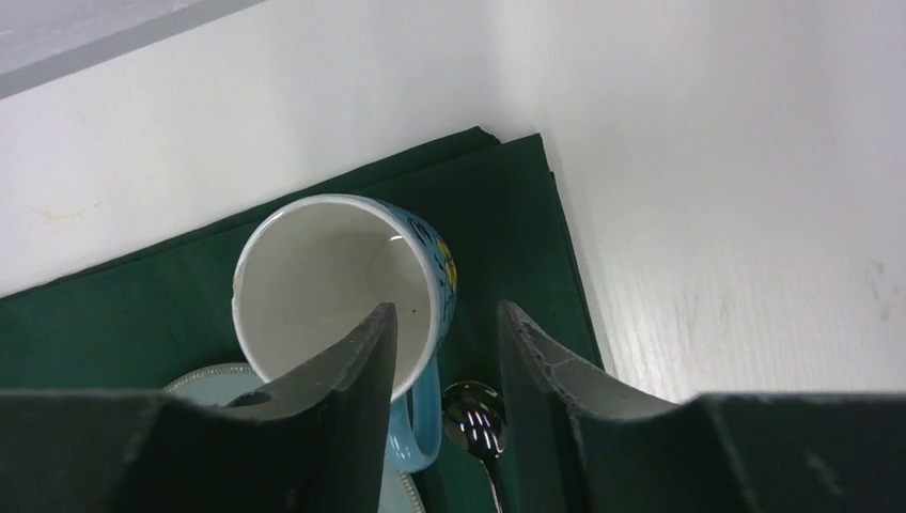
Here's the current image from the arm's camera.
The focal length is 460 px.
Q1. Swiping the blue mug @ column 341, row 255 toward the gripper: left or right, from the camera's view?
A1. right

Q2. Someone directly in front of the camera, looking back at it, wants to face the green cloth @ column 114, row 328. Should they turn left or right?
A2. right

